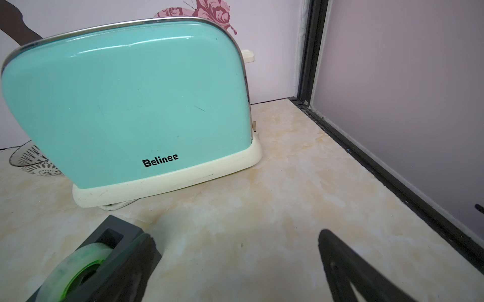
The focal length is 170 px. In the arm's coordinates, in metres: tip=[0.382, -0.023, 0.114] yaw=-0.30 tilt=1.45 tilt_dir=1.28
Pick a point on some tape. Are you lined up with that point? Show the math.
Tape: at (79, 265)
Spot straight below the gripper: below the picture
Error right in the picture: about -0.123 m
Error up in the picture: about 0.007 m
Picture right, in the arm's axes = (cos(yaw), sin(yaw)) = (cos(-0.30), sin(-0.30)) = (0.955, -0.296)
Picture up, in the arm's axes = (-sin(yaw), cos(yaw)) = (0.296, 0.955)
Move = error right * picture right + error up * picture up = -0.123 * (0.955, -0.296) + 0.007 * (0.296, 0.955) = (-0.115, 0.043) m
Goal = tip + move = (0.382, -0.023) + (-0.115, 0.043) = (0.267, 0.020) m
Length of the move = sqrt((-0.115)^2 + 0.043^2) = 0.123 m
Lined up (within 0.02 m)? 0.123 >= 0.02, so no
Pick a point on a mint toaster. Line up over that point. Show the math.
Mint toaster: at (126, 98)
Spot straight below the gripper: below the picture
Error right in the picture: about -0.112 m
Error up in the picture: about 0.123 m
Picture right, in the arm's axes = (cos(yaw), sin(yaw)) = (cos(-0.30), sin(-0.30)) = (0.955, -0.296)
Picture up, in the arm's axes = (-sin(yaw), cos(yaw)) = (0.296, 0.955)
Move = error right * picture right + error up * picture up = -0.112 * (0.955, -0.296) + 0.123 * (0.296, 0.955) = (-0.071, 0.151) m
Goal = tip + move = (0.382, -0.023) + (-0.071, 0.151) = (0.311, 0.128) m
Length of the move = sqrt((-0.071)^2 + 0.151^2) = 0.167 m
Lined up before the move (within 0.02 m)? 0.167 >= 0.02, so no
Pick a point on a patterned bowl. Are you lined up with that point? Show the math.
Patterned bowl: at (42, 166)
Spot straight below the gripper: below the picture
Error right in the picture: about -0.294 m
Error up in the picture: about 0.141 m
Picture right, in the arm's axes = (cos(yaw), sin(yaw)) = (cos(-0.30), sin(-0.30)) = (0.955, -0.296)
Picture up, in the arm's axes = (-sin(yaw), cos(yaw)) = (0.296, 0.955)
Move = error right * picture right + error up * picture up = -0.294 * (0.955, -0.296) + 0.141 * (0.296, 0.955) = (-0.239, 0.222) m
Goal = tip + move = (0.382, -0.023) + (-0.239, 0.222) = (0.143, 0.199) m
Length of the move = sqrt((-0.239)^2 + 0.222^2) = 0.326 m
Lined up (within 0.02 m)? 0.326 >= 0.02, so no
